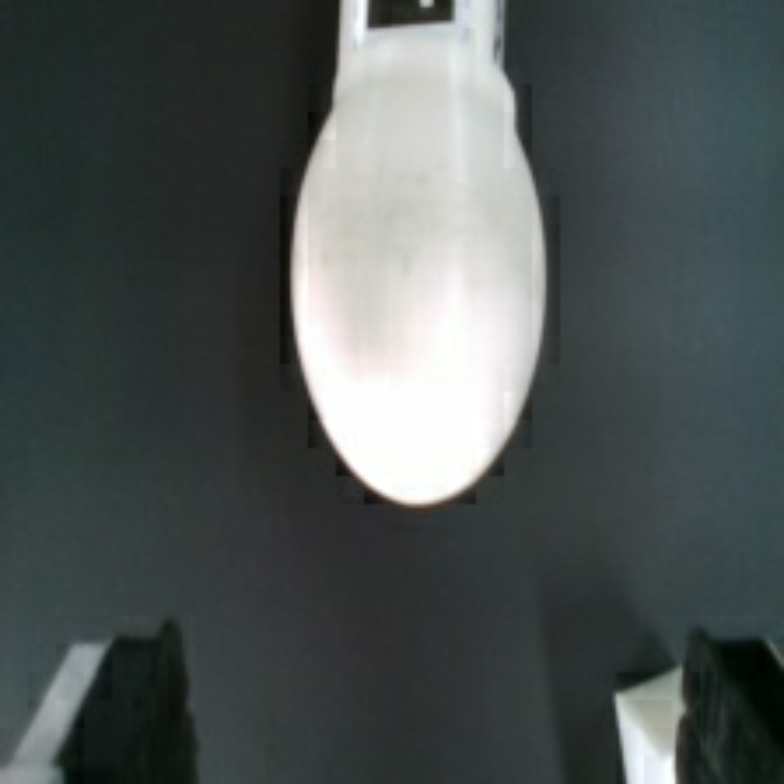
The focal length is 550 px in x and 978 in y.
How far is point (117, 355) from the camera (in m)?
0.165
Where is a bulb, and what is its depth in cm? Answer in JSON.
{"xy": [421, 281], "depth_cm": 10.8}
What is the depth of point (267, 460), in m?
0.166
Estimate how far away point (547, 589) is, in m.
0.166
